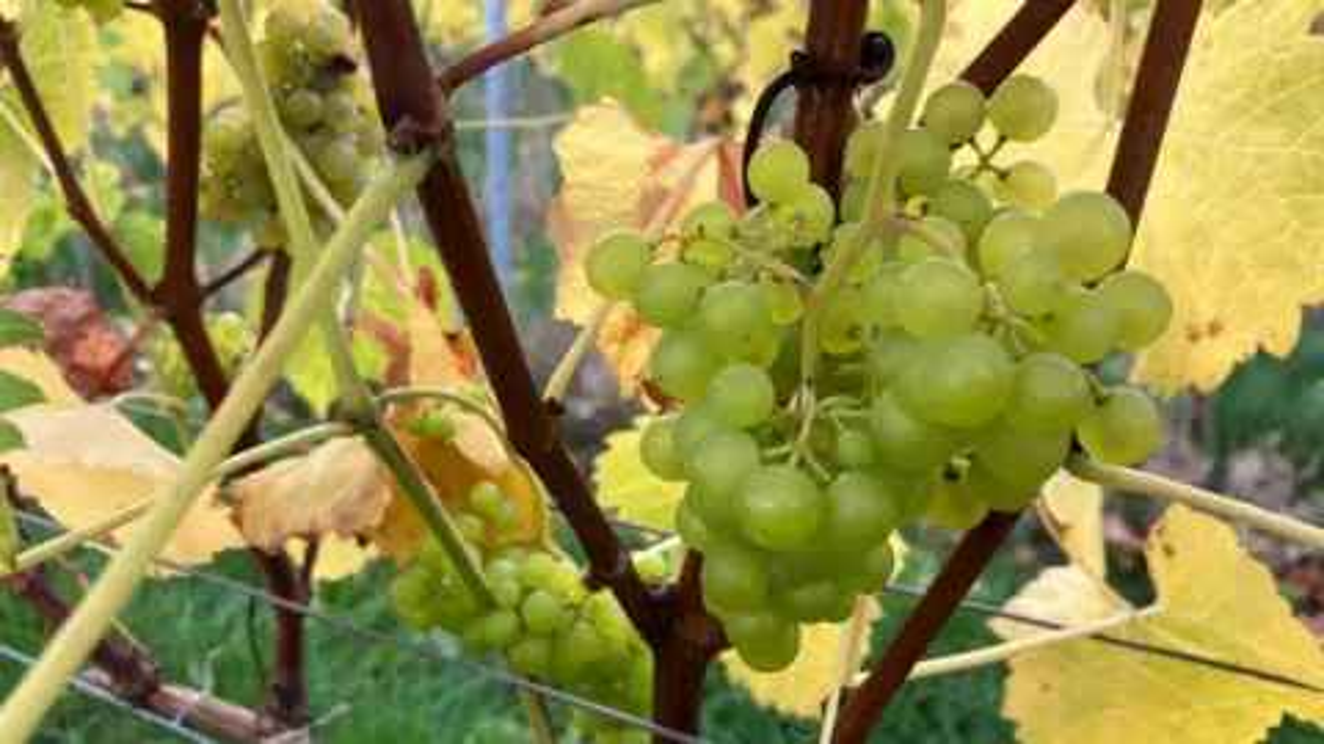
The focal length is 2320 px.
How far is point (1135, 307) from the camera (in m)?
0.386
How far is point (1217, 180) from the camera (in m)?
0.490
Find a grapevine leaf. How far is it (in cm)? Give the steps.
Position in the image: (622, 199)
Opposite edges: (622, 392), (635, 119)
Span in pixels = sqrt((635 - 622)^2 + (392 - 119)^2) = 273 px
Physical span ≈ 6.3 cm
Depth = focal length * physical span / span in pixels = 2320 * 6.3 / 273 = 53.5 cm
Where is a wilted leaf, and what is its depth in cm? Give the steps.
Position in the image: (313, 494)
Opposite edges: (235, 519), (384, 475)
Span in pixels = sqrt((384 - 235)^2 + (519 - 475)^2) = 155 px
Physical span ≈ 3.5 cm
Depth = focal length * physical span / span in pixels = 2320 * 3.5 / 155 = 52.4 cm
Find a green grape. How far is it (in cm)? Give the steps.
Position in the image: (1085, 232)
Opposite edges: (1041, 221), (1129, 246)
Span in pixels = sqrt((1129 - 1041)^2 + (246 - 221)^2) = 91 px
Physical span ≈ 1.5 cm
Depth = focal length * physical span / span in pixels = 2320 * 1.5 / 91 = 38.2 cm
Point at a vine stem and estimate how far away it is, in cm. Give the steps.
Position in the image: (1027, 643)
Opposite edges: (856, 682), (1162, 607)
Span in pixels = sqrt((1162 - 856)^2 + (682 - 607)^2) = 315 px
Physical span ≈ 6.8 cm
Depth = focal length * physical span / span in pixels = 2320 * 6.8 / 315 = 50.1 cm
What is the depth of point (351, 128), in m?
0.590
